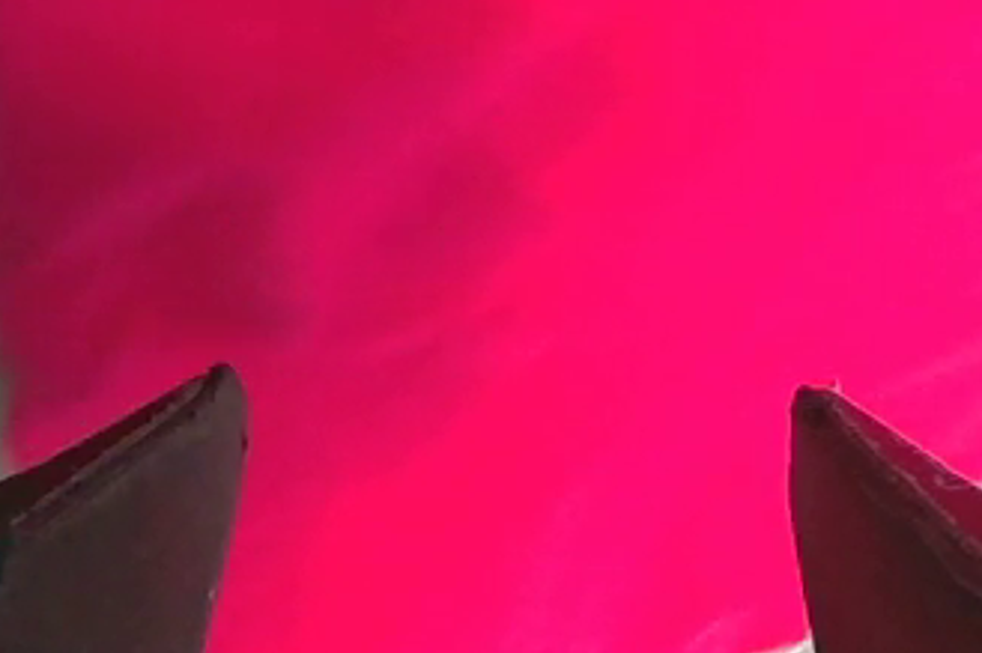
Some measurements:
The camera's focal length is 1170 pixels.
### Please report the left/right offset of the red cloth near (744, 81) from the gripper.
right by 3.7 centimeters

### How far forward must the end effector still travel before its fingertips draw level with the red cloth near (744, 81)?
about 7.5 centimeters

